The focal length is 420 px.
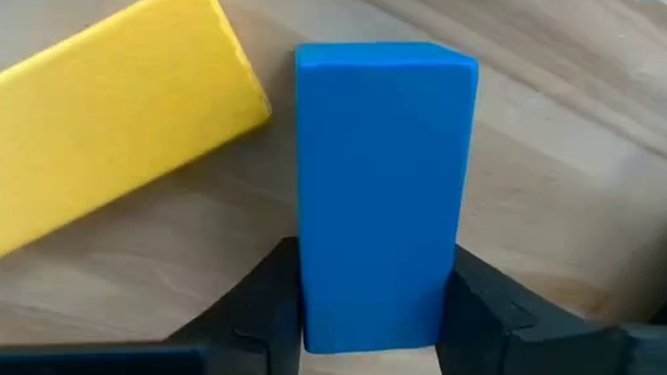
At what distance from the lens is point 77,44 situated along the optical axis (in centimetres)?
7.1

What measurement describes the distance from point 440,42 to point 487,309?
0.061 metres

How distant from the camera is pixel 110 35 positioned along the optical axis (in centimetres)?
7.1

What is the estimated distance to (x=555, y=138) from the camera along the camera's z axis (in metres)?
0.115

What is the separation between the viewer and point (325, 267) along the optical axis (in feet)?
0.269

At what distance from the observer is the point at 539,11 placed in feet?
0.328

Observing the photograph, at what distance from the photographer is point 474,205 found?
11.8 centimetres

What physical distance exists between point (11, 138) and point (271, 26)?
0.178ft

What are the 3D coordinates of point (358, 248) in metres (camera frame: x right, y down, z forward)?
(0.005, 0.012, 0.081)

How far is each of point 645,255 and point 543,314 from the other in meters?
0.099

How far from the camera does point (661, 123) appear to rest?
11.9cm

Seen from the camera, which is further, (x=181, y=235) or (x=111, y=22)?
(x=181, y=235)

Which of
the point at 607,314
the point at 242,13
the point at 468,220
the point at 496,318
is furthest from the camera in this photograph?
the point at 607,314

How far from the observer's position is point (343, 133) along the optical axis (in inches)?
2.83

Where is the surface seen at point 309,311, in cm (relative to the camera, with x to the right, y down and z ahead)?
(-0.5, 2.5, 8.6)

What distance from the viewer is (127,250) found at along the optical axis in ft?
0.339

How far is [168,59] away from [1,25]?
0.037m

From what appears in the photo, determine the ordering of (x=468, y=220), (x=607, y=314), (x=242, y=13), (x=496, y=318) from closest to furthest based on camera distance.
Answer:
1. (x=496, y=318)
2. (x=242, y=13)
3. (x=468, y=220)
4. (x=607, y=314)

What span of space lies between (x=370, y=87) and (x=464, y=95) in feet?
0.053

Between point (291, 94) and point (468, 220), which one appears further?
point (468, 220)

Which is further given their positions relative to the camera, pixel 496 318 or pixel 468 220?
pixel 468 220

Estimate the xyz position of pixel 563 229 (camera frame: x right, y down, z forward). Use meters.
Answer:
(0.069, 0.013, 0.128)

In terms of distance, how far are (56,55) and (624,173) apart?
14.4cm
